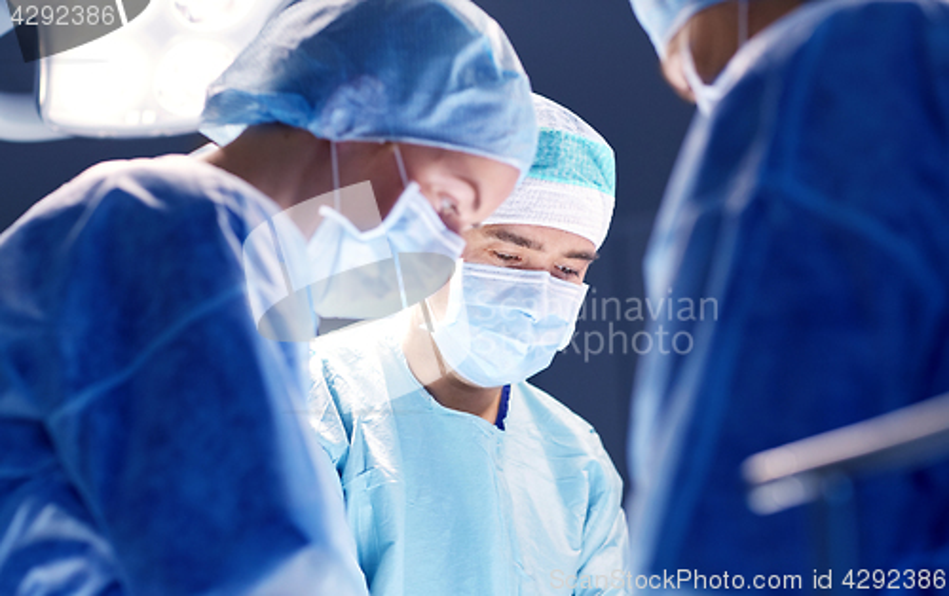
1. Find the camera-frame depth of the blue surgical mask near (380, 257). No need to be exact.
115 cm.
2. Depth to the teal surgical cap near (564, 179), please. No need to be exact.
139 cm.
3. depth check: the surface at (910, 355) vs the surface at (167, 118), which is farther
The surface at (167, 118).
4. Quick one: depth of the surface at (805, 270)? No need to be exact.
84 cm.
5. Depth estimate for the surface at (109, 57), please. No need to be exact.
127 cm.
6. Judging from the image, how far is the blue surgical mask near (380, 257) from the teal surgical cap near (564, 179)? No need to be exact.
31 cm.
